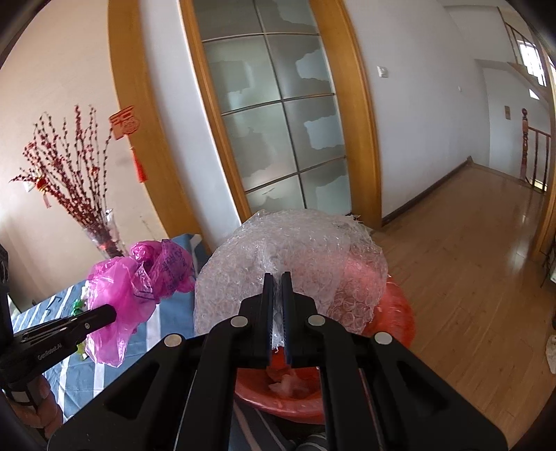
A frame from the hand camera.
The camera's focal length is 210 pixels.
I want the one farther from the camera, the spot at pixel [378, 212] or the spot at pixel [114, 224]. Answer in a sentence.
Of the spot at pixel [378, 212] and the spot at pixel [114, 224], the one with the larger depth is the spot at pixel [378, 212].

camera to the spot at pixel [443, 118] distance pls
Answer in a sentence.
Looking through the camera, the spot at pixel [443, 118] is about 1615 mm away.

please estimate depth for the spot at pixel [292, 48]
Answer in a sentence.
Measured from the camera, the spot at pixel [292, 48] is 1073 mm away.

